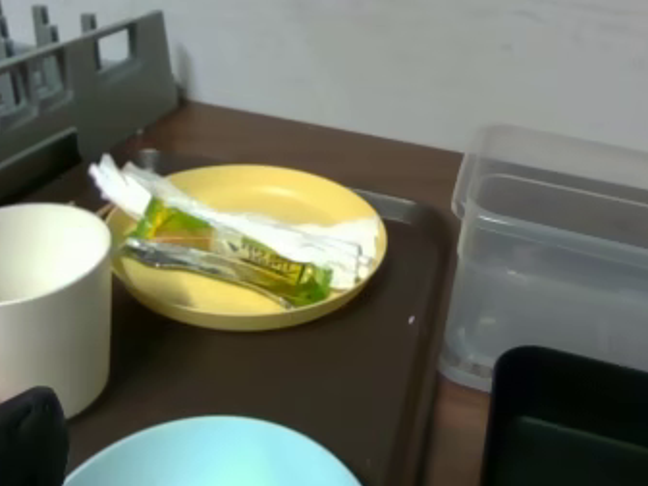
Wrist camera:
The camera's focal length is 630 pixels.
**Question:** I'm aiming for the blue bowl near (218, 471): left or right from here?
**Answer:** left

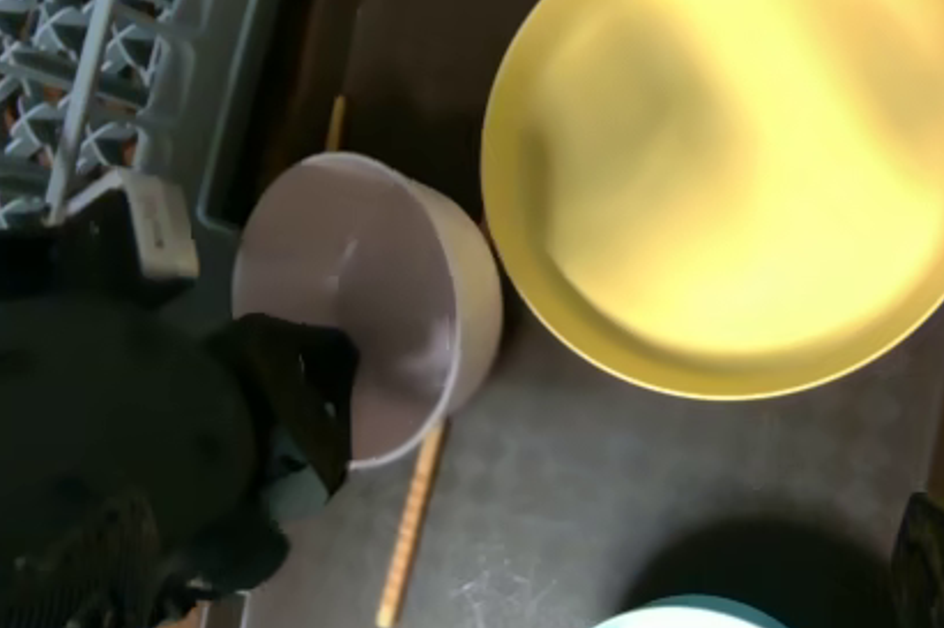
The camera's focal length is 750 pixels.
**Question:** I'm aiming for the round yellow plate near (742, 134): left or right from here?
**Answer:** right

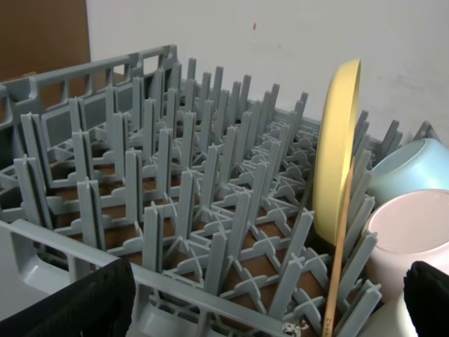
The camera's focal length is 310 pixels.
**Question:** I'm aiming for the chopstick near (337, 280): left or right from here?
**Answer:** right

